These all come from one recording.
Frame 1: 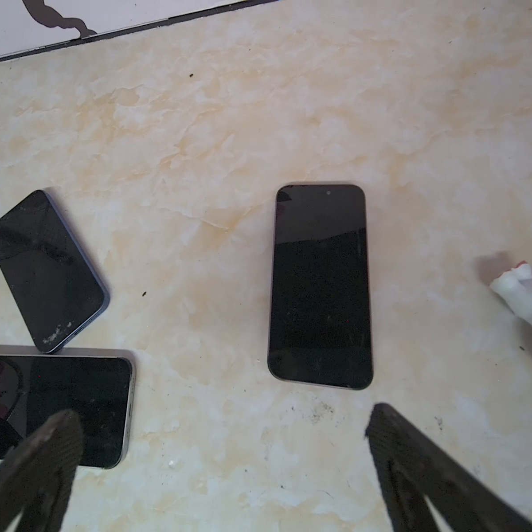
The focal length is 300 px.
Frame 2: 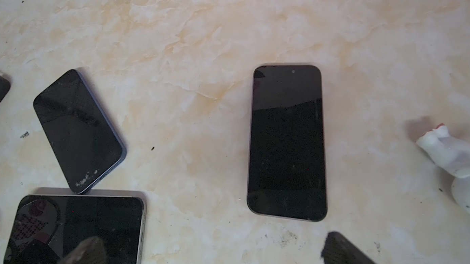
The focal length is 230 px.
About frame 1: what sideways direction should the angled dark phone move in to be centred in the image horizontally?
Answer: right
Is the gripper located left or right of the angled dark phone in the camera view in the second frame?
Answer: right
